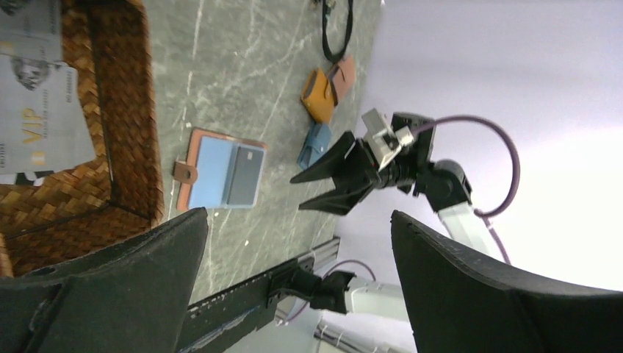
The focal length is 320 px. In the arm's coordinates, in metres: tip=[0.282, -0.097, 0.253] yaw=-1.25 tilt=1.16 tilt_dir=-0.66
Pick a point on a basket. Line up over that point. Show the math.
Basket: pixel (96, 205)
Going straight down, the gripper lands at: (44, 149)
Gap right in the image ≈ 0.030 m
Gap up in the image ≈ -0.064 m
Image right, in the arm's axes = (cos(yaw), sin(yaw)) = (cos(-1.25), sin(-1.25)) = (0.315, -0.949)
Image up, in the arm's axes = (-sin(yaw), cos(yaw)) = (0.949, 0.315)
Move = gap right × image right + gap up × image up = 0.030 × (0.315, -0.949) + (-0.064) × (0.949, 0.315) = (-0.051, -0.049) m
New position = tip + move = (0.282, -0.097) + (-0.051, -0.049) = (0.231, -0.146) m
Length of the move = √((-0.051)² + (-0.049)²) = 0.071 m
Lined up already (within 0.02 m)? 0.071 ≥ 0.02, so no
